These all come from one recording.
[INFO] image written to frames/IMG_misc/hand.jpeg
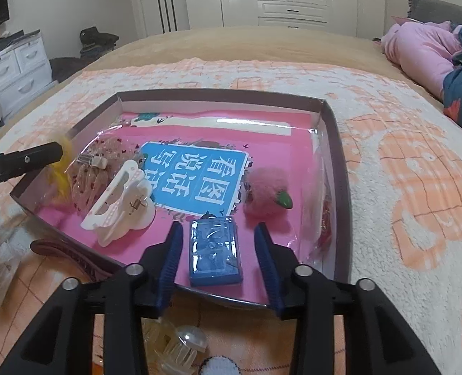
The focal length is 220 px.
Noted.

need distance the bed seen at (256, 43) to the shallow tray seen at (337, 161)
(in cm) Approximately 72.9 cm
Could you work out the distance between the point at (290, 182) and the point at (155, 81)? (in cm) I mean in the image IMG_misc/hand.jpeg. Approximately 36.6 cm
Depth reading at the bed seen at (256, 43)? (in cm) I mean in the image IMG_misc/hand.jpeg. Approximately 68.6 cm
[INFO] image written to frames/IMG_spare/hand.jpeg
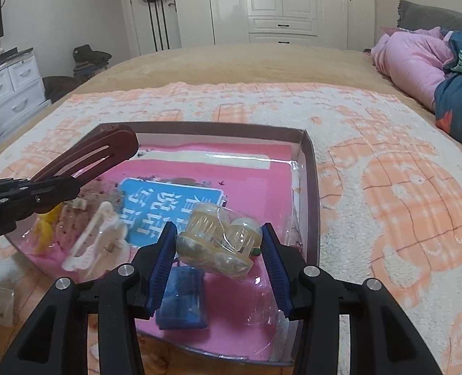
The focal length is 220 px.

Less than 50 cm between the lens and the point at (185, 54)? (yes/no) No
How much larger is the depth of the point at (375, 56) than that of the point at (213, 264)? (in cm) Approximately 68.4 cm
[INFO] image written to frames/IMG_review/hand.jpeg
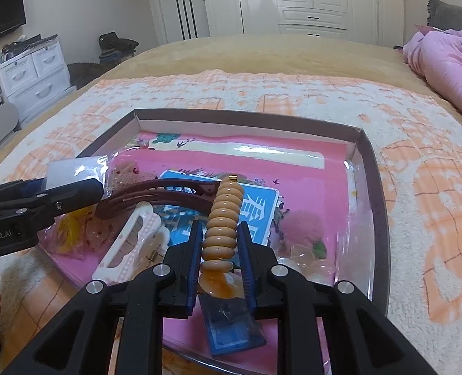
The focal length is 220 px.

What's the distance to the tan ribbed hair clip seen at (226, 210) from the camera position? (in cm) Approximately 12.5 cm
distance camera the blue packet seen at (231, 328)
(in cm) Approximately 10.0 cm
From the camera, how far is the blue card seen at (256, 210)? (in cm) Approximately 18.3 cm
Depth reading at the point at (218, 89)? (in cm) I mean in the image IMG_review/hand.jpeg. Approximately 38.9 cm
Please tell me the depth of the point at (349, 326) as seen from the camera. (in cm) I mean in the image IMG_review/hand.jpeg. Approximately 4.9 cm
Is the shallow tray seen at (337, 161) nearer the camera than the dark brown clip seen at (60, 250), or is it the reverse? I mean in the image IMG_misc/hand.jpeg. The dark brown clip
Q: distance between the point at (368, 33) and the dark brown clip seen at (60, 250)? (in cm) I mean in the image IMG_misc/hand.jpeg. Approximately 301.5 cm
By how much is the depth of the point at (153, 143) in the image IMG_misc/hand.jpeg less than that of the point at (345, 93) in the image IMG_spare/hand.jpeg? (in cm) 20.5 cm
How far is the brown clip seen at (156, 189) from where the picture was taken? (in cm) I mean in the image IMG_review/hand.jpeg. Approximately 16.5 cm
